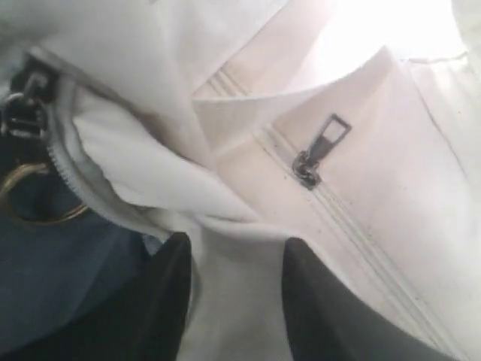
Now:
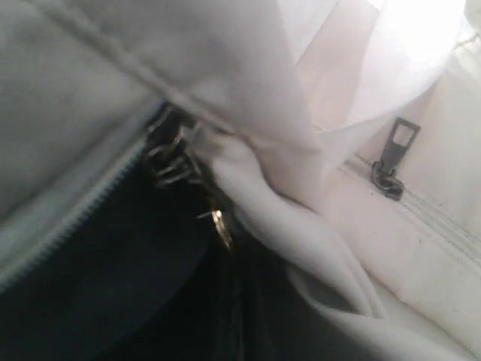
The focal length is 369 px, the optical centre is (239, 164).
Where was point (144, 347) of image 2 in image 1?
on the gripper
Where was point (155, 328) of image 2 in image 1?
on the gripper
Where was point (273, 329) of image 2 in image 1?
on the gripper
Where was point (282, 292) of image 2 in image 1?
on the gripper
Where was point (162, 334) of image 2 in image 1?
on the gripper
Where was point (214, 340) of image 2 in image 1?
on the gripper
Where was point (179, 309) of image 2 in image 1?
on the gripper
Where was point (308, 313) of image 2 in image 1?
on the gripper
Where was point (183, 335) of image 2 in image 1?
on the gripper
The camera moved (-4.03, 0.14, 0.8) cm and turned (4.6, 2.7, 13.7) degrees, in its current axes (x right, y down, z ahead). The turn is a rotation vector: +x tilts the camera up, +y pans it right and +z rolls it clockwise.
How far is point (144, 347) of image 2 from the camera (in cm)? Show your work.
In image 1: it moves with the camera, so can't triangulate
Estimated depth ≈ 6.1 cm
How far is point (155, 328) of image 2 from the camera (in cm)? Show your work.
In image 1: it moves with the camera, so can't triangulate
Estimated depth ≈ 6.8 cm
